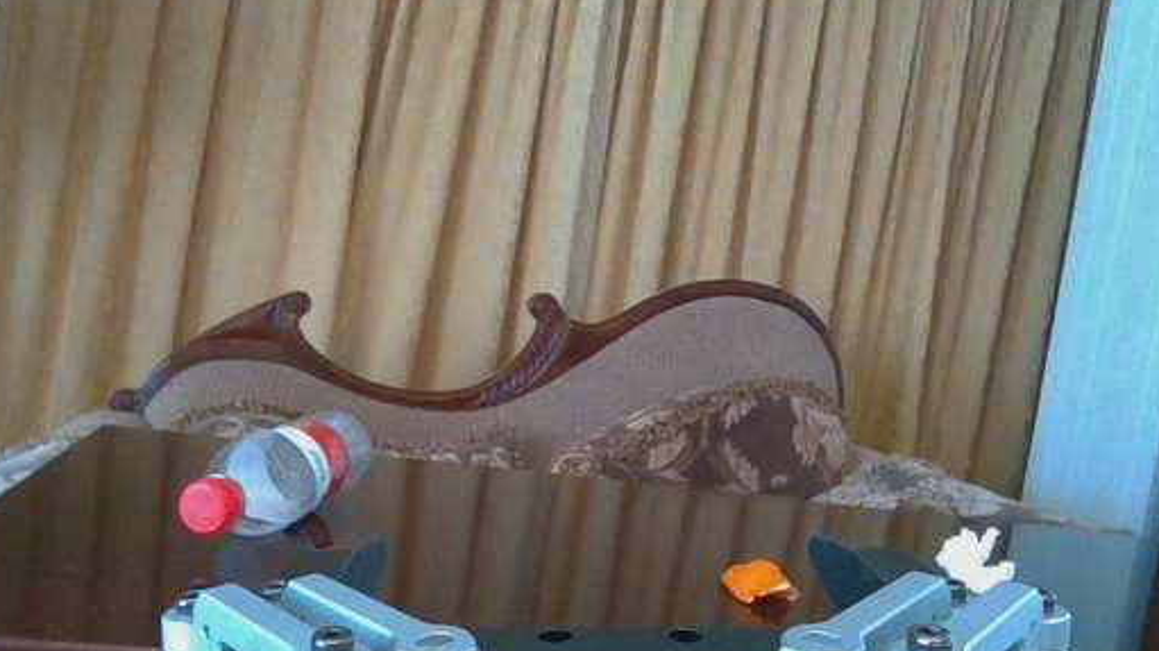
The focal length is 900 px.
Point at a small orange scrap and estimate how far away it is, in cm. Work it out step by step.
Position in the image: (749, 581)
Edges: (722, 585), (785, 578)
Apparent span = √((785 - 722)² + (585 - 578)²) = 63 px
Actual span ≈ 4.3 cm
Distance from the camera = focal length × actual span / apparent span = 900 × 4.3 / 63 = 61.4 cm
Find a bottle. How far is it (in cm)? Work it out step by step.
Position in the image: (286, 470)
Edges: (247, 433), (299, 518)
Apparent span = √((299 - 247)² + (518 - 433)²) = 100 px
Actual span ≈ 6.7 cm
Distance from the camera = focal length × actual span / apparent span = 900 × 6.7 / 100 = 60.3 cm
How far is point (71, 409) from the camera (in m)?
2.347
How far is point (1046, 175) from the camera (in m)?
3.015
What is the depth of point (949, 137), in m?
2.894
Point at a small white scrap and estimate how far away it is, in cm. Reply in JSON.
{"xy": [967, 550], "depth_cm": 73.2}
